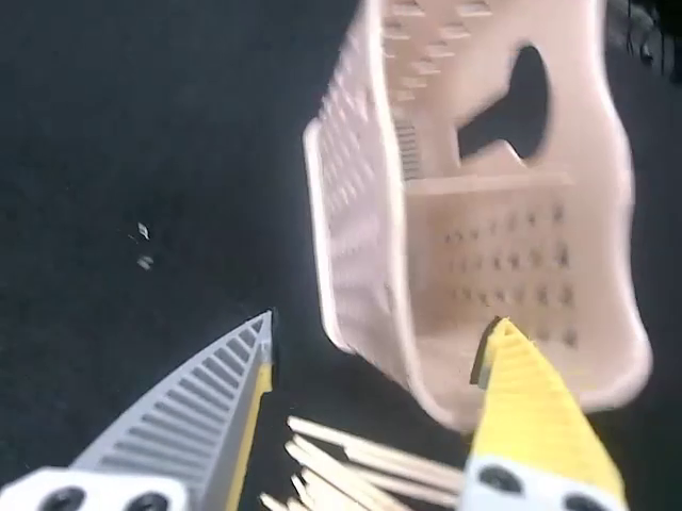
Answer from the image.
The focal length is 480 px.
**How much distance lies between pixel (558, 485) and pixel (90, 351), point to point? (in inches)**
10.2 in

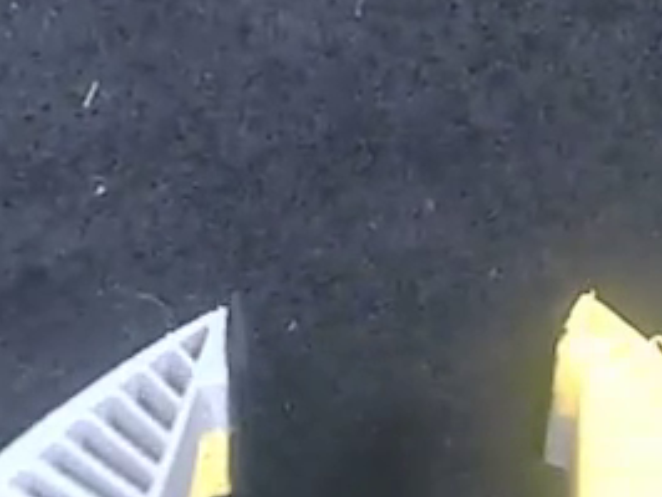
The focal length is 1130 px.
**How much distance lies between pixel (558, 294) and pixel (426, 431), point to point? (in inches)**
1.0 in

